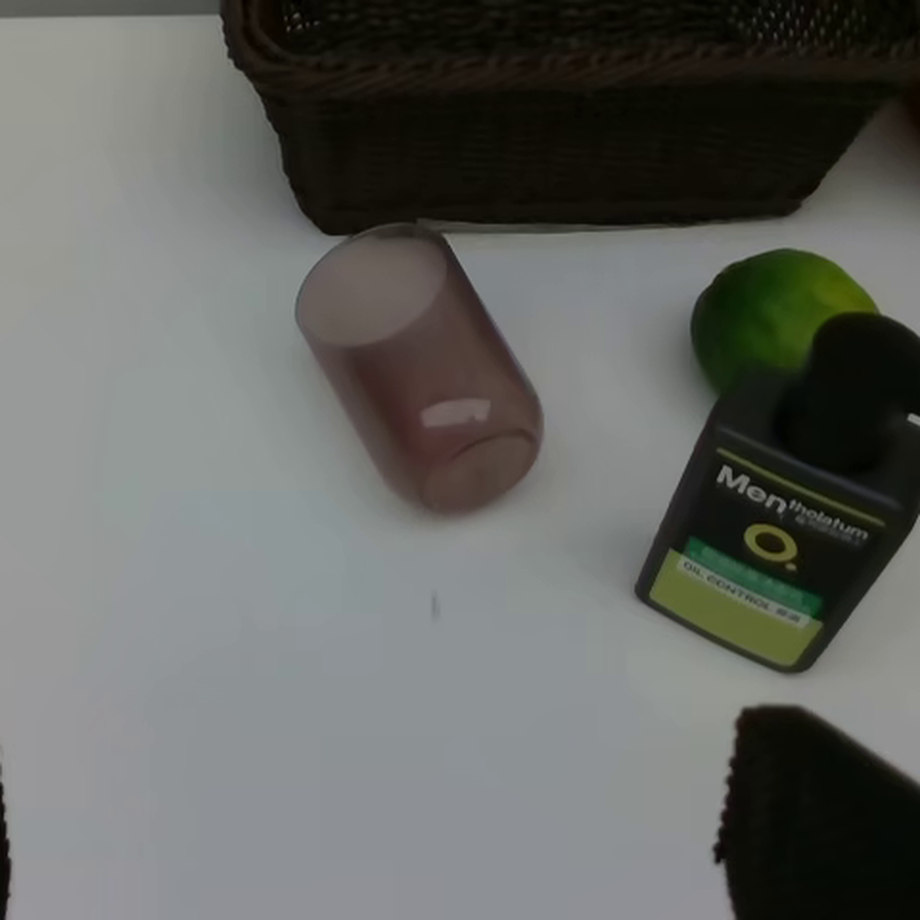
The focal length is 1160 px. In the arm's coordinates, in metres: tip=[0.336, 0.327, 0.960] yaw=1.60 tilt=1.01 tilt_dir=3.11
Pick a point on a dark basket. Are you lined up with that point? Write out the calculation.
Dark basket: pixel (572, 115)
Spot straight below the gripper: below the image
Error right in the image ≈ 0.113 m
Error up in the image ≈ 0.338 m
Image right, in the arm's axes = (cos(yaw), sin(yaw)) = (cos(1.60), sin(1.60)) = (-0.029, 1.000)
Image up, in the arm's axes = (-sin(yaw), cos(yaw)) = (-1.000, -0.029)
Move = error right · image right + error up · image up = 0.113 · (-0.029, 1.000) + 0.338 · (-1.000, -0.029) = (-0.341, 0.103) m
Goal = tip + move = (0.336, 0.327) + (-0.341, 0.103) = (-0.005, 0.430) m
Length of the move = √((-0.341)² + 0.103²) = 0.356 m
Lined up (within 0.02 m)? 0.356 ≥ 0.02, so no
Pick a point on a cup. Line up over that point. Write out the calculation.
Cup: pixel (418, 393)
Spot straight below the gripper: below the image
Error right in the image ≈ 0.047 m
Error up in the image ≈ 0.206 m
Image right, in the arm's axes = (cos(yaw), sin(yaw)) = (cos(1.60), sin(1.60)) = (-0.029, 1.000)
Image up, in the arm's axes = (-sin(yaw), cos(yaw)) = (-1.000, -0.029)
Move = error right · image right + error up · image up = 0.047 · (-0.029, 1.000) + 0.206 · (-1.000, -0.029) = (-0.207, 0.041) m
Goal = tip + move = (0.336, 0.327) + (-0.207, 0.041) = (0.129, 0.368) m
Length of the move = √((-0.207)² + 0.041²) = 0.211 m
Lined up before the move (within 0.02 m)? 0.211 ≥ 0.02, so no
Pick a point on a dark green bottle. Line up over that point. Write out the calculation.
Dark green bottle: pixel (792, 520)
Spot straight below the gripper: below the image
Error right in the image ≈ 0.147 m
Error up in the image ≈ 0.135 m
Image right, in the arm's axes = (cos(yaw), sin(yaw)) = (cos(1.60), sin(1.60)) = (-0.029, 1.000)
Image up, in the arm's axes = (-sin(yaw), cos(yaw)) = (-1.000, -0.029)
Move = error right · image right + error up · image up = 0.147 · (-0.029, 1.000) + 0.135 · (-1.000, -0.029) = (-0.139, 0.143) m
Goal = tip + move = (0.336, 0.327) + (-0.139, 0.143) = (0.197, 0.470) m
Length of the move = √((-0.139)² + 0.143²) = 0.199 m
Lined up before the move (within 0.02 m)? 0.199 ≥ 0.02, so no
